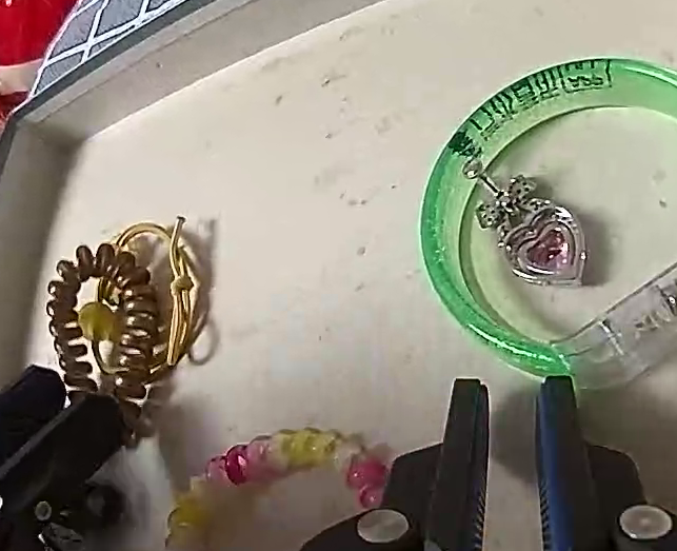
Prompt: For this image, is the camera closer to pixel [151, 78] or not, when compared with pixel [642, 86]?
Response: no

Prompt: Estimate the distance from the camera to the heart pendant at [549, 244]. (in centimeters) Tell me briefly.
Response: About 13 cm.

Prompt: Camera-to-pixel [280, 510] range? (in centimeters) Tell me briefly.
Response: Its depth is about 15 cm.

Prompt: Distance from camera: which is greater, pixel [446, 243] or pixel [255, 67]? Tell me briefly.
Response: Pixel [255, 67], it's more distant.

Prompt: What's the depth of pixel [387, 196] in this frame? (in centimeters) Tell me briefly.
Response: 17 cm from the camera.

